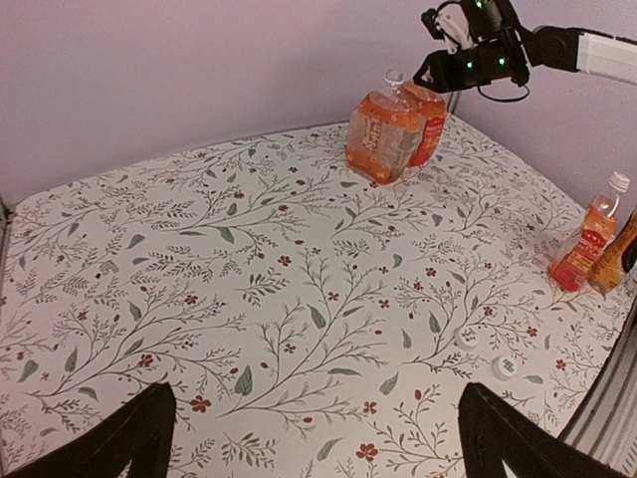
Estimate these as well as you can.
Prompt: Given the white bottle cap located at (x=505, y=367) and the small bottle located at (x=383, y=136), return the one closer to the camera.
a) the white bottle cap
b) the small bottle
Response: a) the white bottle cap

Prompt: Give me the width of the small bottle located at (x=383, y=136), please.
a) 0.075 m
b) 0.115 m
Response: b) 0.115 m

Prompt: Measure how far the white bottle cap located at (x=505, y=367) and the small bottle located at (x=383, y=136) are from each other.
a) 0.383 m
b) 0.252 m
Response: a) 0.383 m

